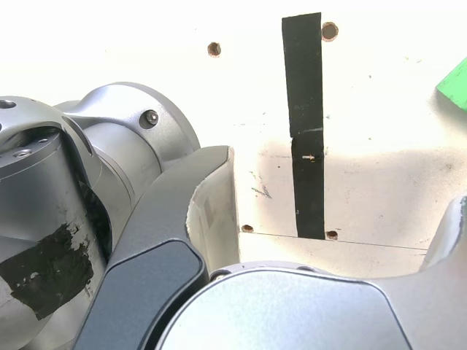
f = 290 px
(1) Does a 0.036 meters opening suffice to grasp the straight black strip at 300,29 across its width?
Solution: Yes
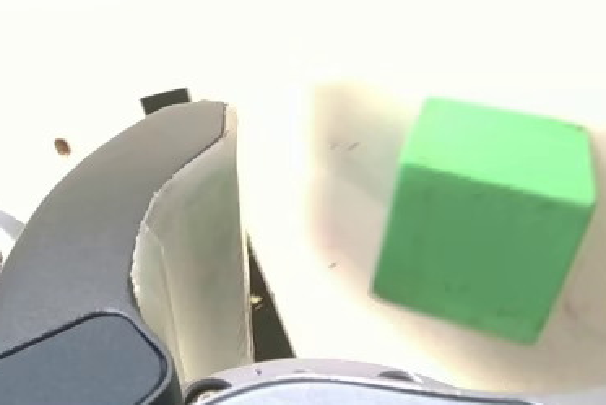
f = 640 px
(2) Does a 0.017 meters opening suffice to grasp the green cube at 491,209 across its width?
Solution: No
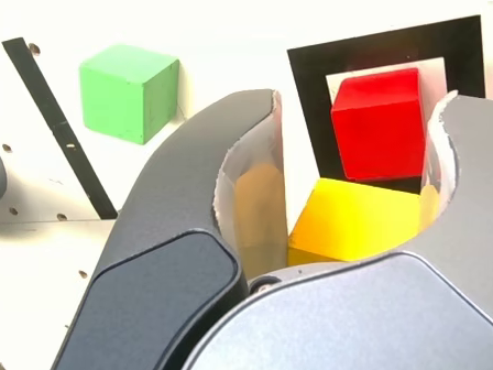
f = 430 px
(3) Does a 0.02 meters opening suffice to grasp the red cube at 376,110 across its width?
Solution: No
